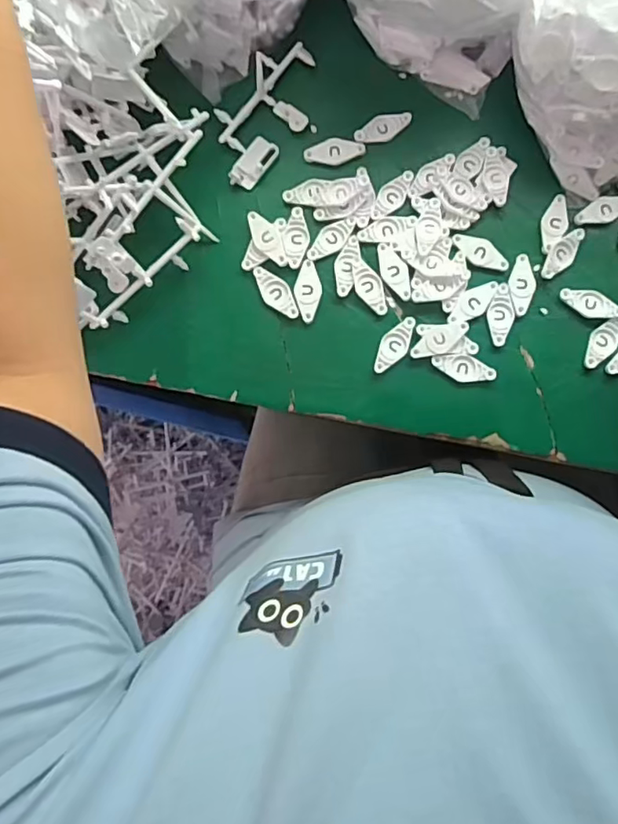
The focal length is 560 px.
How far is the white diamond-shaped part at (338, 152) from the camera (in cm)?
50.9
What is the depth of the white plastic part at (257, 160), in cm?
50.4
